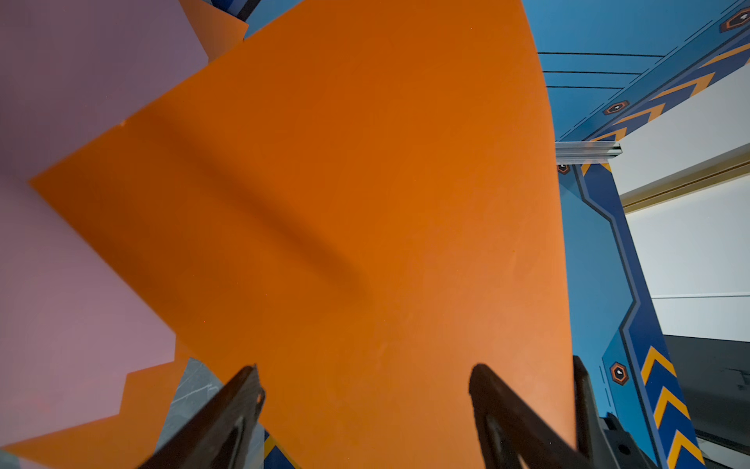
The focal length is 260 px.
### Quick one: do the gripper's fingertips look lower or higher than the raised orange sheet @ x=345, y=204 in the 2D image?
lower

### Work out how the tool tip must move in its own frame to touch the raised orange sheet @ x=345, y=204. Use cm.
left 1.2, up 3.4, forward 7.4

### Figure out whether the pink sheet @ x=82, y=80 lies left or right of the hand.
left

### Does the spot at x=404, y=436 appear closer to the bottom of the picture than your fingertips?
yes

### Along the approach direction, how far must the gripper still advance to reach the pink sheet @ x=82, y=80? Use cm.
10.7

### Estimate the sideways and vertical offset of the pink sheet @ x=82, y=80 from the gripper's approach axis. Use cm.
left 16.2, up 9.2

